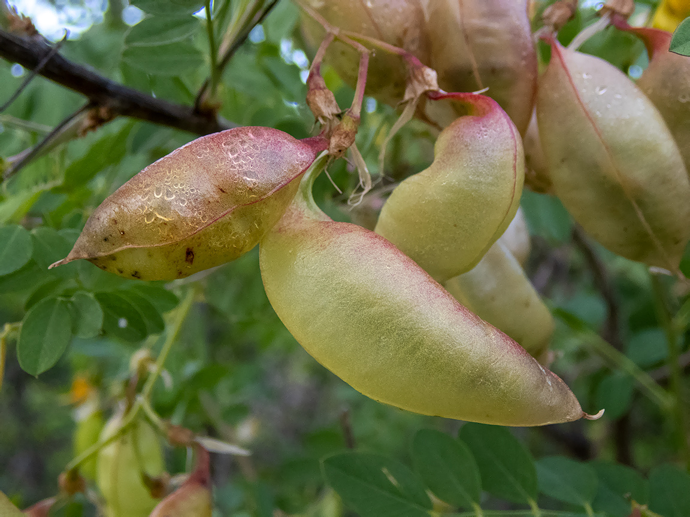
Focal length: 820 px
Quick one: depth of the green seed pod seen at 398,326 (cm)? about 12 centimetres
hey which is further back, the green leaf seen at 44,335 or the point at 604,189 the green leaf seen at 44,335
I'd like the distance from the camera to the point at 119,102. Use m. about 0.18 metres
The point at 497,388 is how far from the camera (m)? about 0.12 metres
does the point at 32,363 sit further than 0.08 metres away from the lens yes
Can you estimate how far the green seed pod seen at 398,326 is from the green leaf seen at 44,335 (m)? about 0.10 metres
